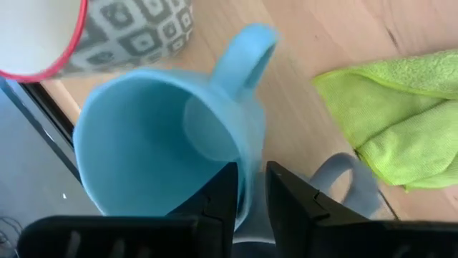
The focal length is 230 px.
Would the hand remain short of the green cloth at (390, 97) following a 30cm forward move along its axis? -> No.
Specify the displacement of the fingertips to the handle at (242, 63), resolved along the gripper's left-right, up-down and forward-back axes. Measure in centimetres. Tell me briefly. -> Roughly 0.5cm to the left, 4.9cm up and 0.5cm forward.
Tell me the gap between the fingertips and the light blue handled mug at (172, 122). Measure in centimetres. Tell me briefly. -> The light blue handled mug at (172, 122) is 7.4cm away.
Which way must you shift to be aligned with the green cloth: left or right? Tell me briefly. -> Right, I think.
